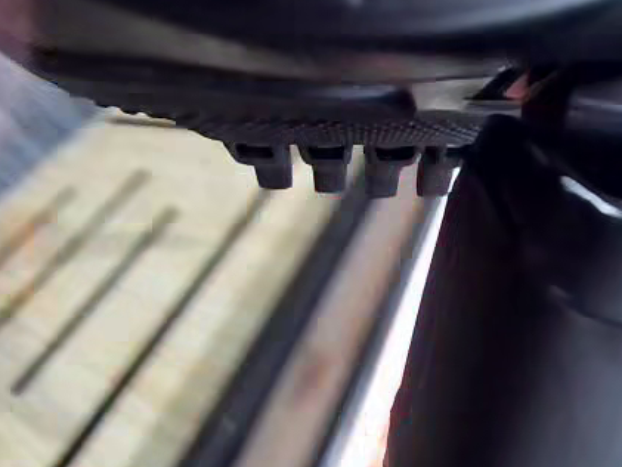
I'd like the distance from the camera to the spot at (491,429). (Unit: inches)
2.1 in
Can you tell how far the spot at (415,144) is from the camera? (Unit: inches)
3.3 in
The spot at (418,336) or the spot at (545,300): which one is nearer the camera?
the spot at (545,300)
how far away is the spot at (161,96) from the camera in this shot
(Unit: inches)
2.5 in
